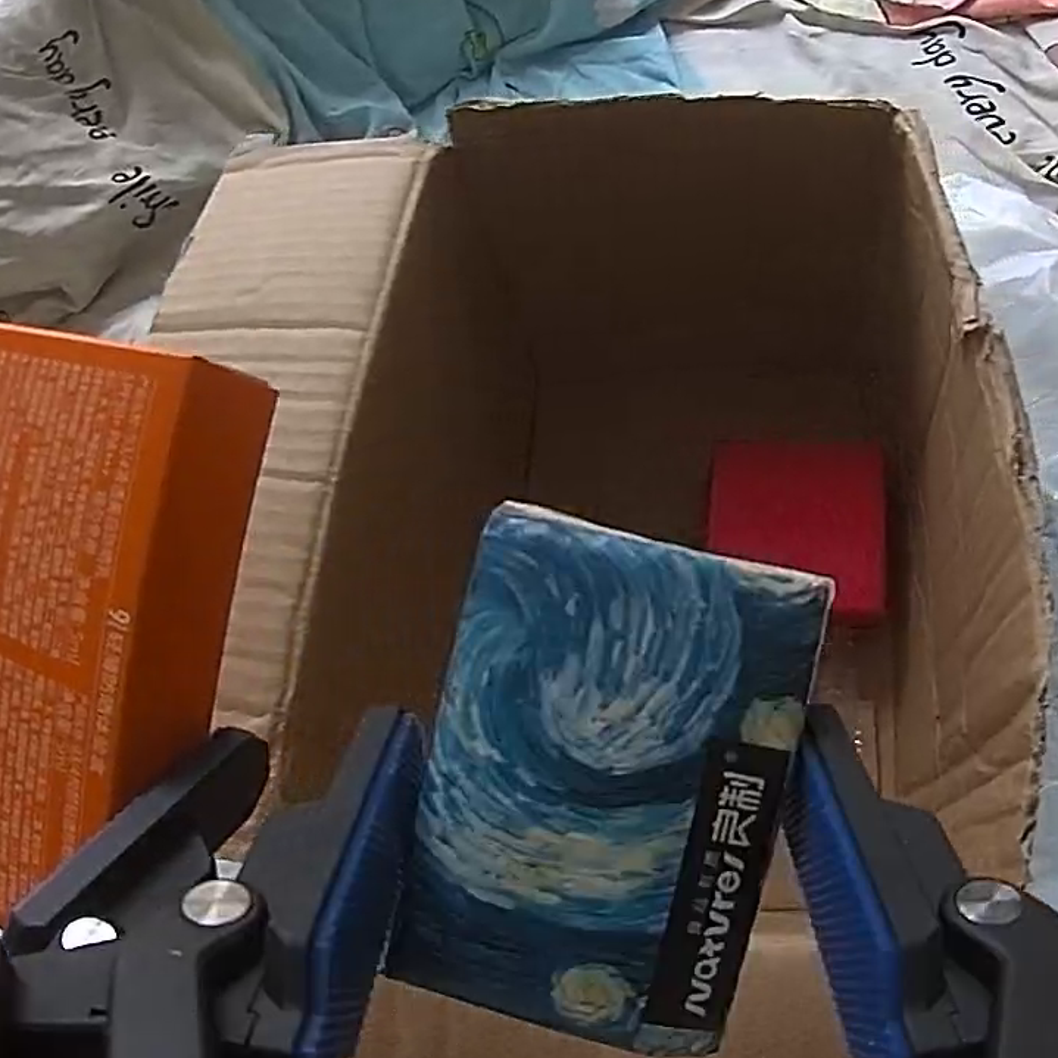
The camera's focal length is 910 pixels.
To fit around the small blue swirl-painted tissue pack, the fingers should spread 0.043 metres.
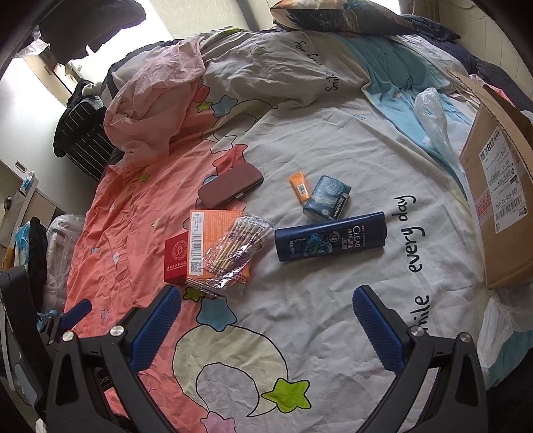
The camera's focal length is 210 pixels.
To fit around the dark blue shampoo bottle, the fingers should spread 0.039 metres.
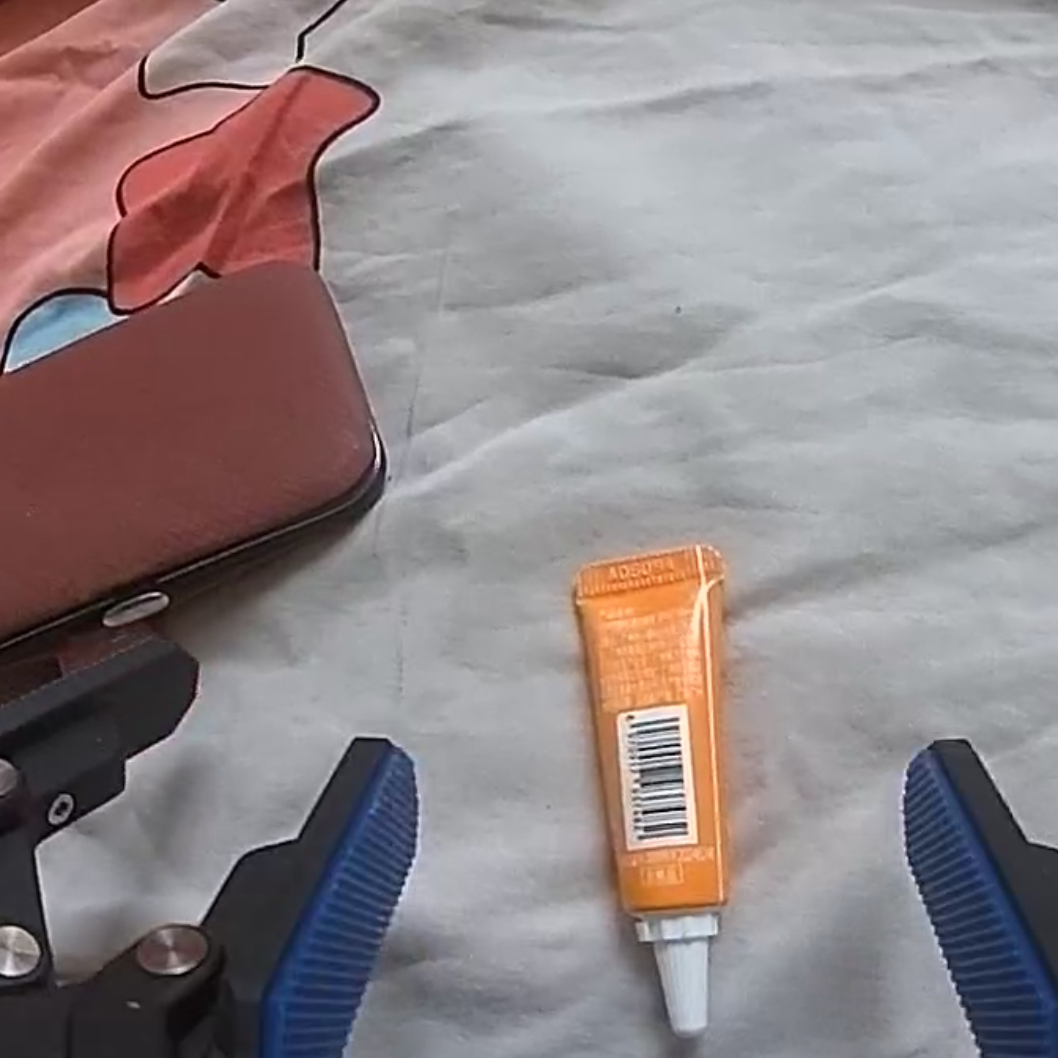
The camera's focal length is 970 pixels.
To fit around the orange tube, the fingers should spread 0.019 metres.
